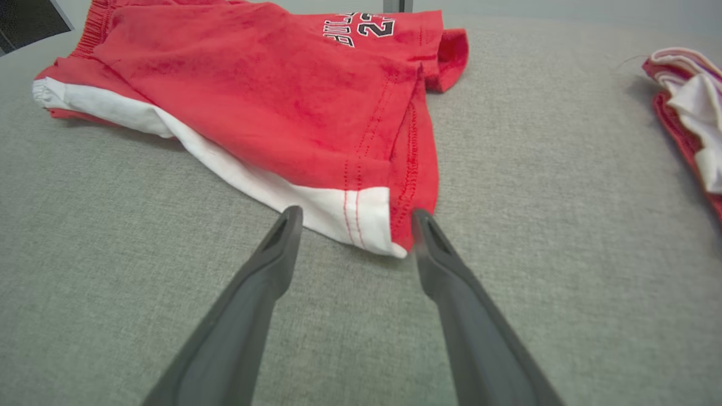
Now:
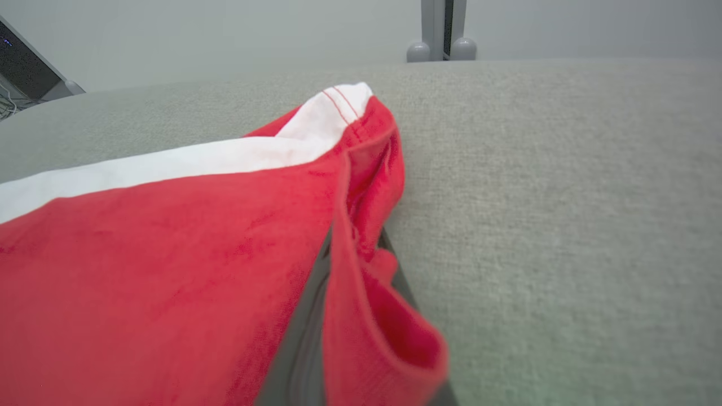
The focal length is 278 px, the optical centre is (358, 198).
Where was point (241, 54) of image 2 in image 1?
hidden
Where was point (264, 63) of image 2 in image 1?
hidden
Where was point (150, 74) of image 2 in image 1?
hidden
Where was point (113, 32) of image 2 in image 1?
out of view
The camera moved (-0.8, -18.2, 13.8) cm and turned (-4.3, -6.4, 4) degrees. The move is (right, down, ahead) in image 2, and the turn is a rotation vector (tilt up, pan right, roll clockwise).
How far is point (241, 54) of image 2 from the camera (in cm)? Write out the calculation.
In image 1: hidden, so can't triangulate
Depth ≈ 53.9 cm
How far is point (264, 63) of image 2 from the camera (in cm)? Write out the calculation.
In image 1: hidden, so can't triangulate
Depth ≈ 54.1 cm
